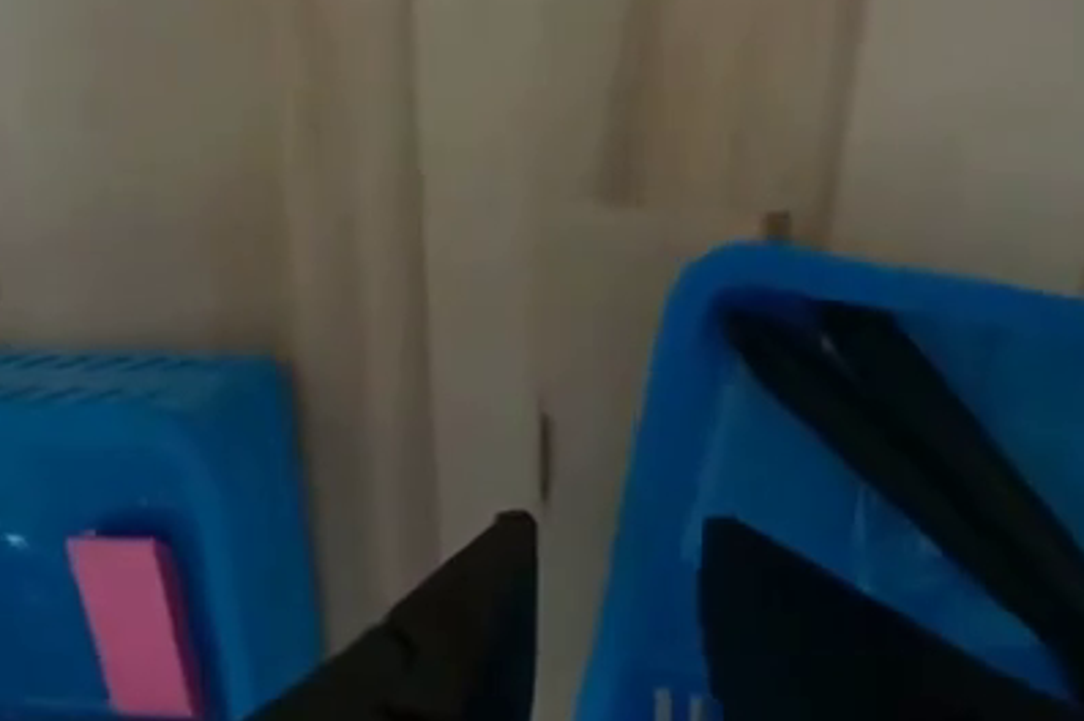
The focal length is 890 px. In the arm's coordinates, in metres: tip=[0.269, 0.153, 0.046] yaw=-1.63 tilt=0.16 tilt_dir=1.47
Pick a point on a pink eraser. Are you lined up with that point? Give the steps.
Pink eraser: at (124, 629)
Going straight down, the gripper lands at: (660, 408)
Error right in the image ~ -0.110 m
Error up in the image ~ -0.051 m
Image right, in the arm's axes = (cos(yaw), sin(yaw)) = (cos(-1.63), sin(-1.63)) = (-0.059, -0.998)
Image up, in the arm's axes = (-sin(yaw), cos(yaw)) = (0.998, -0.059)
Move = error right * image right + error up * image up = -0.110 * (-0.059, -0.998) + (-0.051) * (0.998, -0.059) = (-0.044, 0.113) m
Target = tip + move = (0.269, 0.153) + (-0.044, 0.113) = (0.225, 0.266) m
Distance to move = sqrt((-0.044)**2 + 0.113**2) = 0.121 m
Lined up (within 0.02 m)? 0.121 >= 0.02, so no
